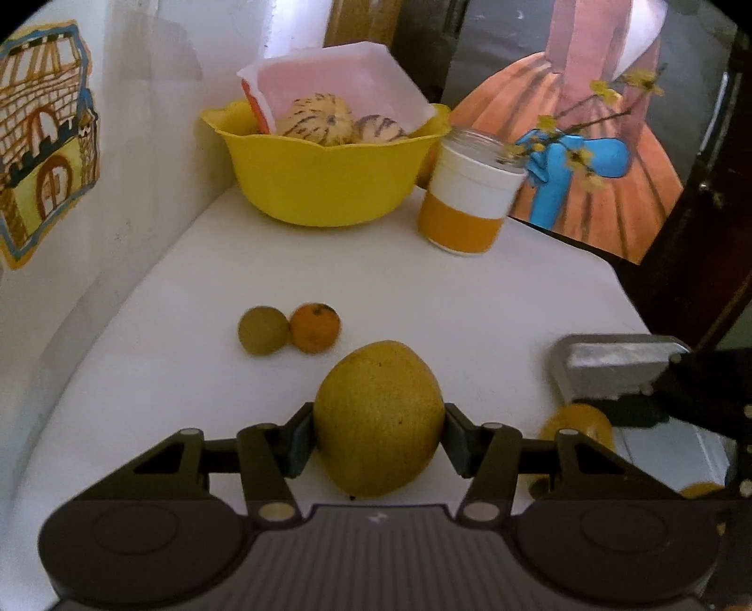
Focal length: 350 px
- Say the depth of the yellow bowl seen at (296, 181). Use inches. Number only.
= 9.0
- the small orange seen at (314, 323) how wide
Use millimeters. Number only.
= 28
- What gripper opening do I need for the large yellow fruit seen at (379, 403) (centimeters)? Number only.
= 5.1
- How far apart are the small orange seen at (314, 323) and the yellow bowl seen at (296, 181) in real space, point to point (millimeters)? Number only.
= 113
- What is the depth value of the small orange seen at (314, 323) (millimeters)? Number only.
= 190
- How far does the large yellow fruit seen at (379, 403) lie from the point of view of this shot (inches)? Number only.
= 4.8
